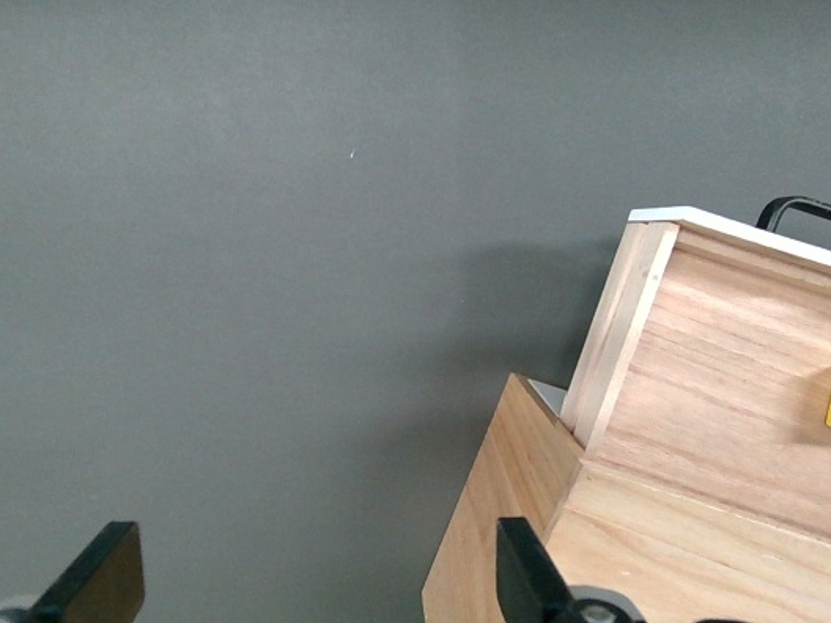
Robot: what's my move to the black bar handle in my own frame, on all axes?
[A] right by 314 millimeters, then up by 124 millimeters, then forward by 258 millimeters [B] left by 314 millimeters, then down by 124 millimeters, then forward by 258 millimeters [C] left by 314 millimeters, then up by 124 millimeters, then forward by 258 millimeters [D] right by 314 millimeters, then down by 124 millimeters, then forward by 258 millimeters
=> [A]
